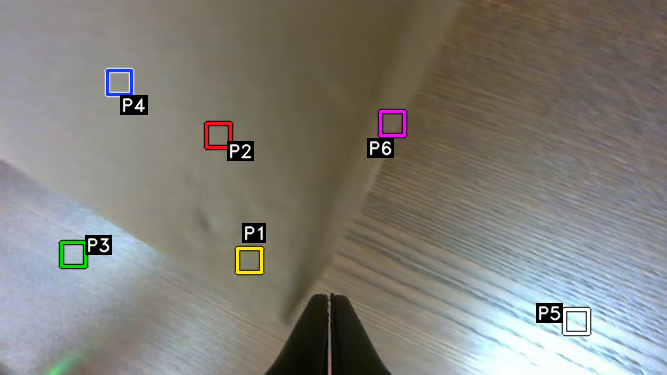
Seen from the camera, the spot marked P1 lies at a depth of 21.1 cm.
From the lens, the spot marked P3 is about 26.1 cm away.
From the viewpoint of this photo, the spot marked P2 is 19.2 cm away.
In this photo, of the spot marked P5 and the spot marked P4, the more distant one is the spot marked P4.
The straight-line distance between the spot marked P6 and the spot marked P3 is 26.5 cm.
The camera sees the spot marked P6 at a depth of 15.8 cm.
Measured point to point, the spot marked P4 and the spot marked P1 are 13.5 cm apart.
